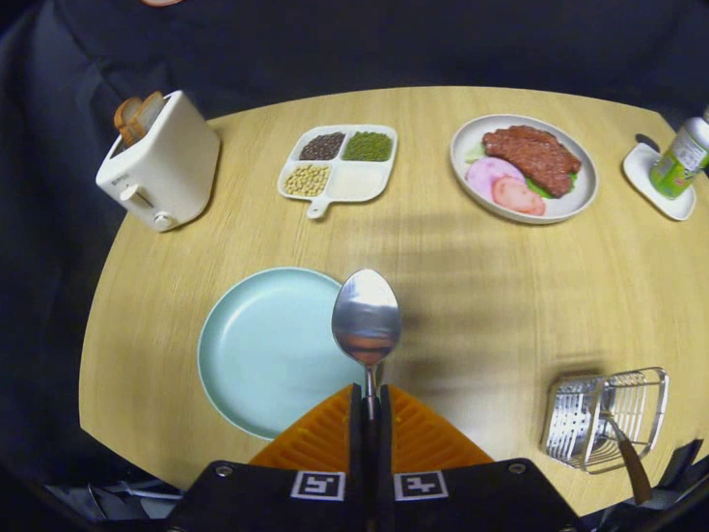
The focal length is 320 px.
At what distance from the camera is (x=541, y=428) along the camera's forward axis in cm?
23.8

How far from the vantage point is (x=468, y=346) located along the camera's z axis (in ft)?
0.98

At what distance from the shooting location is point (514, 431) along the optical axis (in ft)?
0.80

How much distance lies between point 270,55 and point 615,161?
69.5 cm

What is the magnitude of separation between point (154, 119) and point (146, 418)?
507 mm

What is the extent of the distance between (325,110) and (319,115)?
0.02 meters

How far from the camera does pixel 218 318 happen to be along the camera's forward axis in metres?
0.35

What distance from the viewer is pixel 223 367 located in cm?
33.6

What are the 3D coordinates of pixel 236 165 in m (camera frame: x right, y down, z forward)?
(-0.221, -0.212, 0.533)

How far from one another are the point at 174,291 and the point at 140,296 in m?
0.08

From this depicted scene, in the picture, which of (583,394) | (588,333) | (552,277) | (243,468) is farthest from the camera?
(552,277)

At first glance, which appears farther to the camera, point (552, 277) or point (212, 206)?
point (212, 206)

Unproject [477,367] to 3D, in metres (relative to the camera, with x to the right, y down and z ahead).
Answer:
(0.122, 0.118, 0.287)

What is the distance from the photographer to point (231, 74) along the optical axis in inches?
22.57

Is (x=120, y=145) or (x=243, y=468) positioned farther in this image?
(x=120, y=145)

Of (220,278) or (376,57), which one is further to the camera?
(376,57)

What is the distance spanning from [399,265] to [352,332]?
22.5cm

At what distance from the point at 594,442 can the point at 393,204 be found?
1.368 ft

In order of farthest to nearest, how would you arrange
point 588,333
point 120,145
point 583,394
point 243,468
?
1. point 120,145
2. point 588,333
3. point 583,394
4. point 243,468

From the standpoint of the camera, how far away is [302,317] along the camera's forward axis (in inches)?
13.64

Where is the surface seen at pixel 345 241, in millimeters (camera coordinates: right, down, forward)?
(-11, -35, 395)

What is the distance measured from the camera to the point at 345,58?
499 millimetres

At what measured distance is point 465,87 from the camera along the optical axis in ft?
1.67
